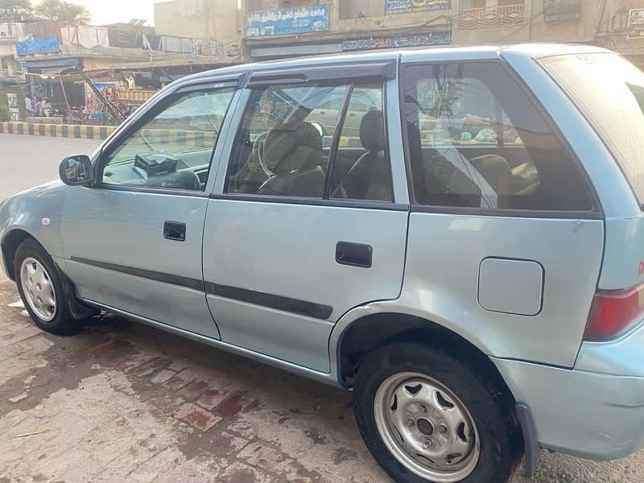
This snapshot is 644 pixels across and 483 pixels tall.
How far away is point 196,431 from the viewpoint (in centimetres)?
286

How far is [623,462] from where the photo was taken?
8.46 ft

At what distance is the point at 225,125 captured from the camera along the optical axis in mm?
2830

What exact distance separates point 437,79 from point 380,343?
113 cm

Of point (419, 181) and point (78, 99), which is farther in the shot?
point (78, 99)

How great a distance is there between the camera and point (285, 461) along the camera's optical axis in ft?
8.61

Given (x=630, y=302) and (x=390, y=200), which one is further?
(x=390, y=200)

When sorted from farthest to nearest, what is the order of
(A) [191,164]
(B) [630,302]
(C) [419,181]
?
(A) [191,164], (C) [419,181], (B) [630,302]

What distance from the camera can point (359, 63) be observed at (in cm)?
240

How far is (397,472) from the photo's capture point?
7.99 ft

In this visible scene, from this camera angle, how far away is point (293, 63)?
8.76 ft

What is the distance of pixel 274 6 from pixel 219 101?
29.7 m

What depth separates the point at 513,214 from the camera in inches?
77.0

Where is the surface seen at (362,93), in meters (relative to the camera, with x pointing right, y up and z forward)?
(0.17, 0.62, 2.39)

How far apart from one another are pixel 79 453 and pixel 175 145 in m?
1.79

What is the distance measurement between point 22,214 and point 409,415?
2.91 meters

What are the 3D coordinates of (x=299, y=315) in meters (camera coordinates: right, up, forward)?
(-0.10, -0.33, 2.54)

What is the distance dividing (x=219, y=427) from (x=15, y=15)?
68332mm

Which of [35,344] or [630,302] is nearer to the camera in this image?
[630,302]

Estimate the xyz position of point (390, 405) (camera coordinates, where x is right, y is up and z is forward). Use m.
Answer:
(0.29, -0.70, 2.42)

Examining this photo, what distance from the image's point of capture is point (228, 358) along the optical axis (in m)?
3.64

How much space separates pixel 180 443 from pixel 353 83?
188 centimetres

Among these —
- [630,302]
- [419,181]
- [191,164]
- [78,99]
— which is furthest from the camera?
[78,99]
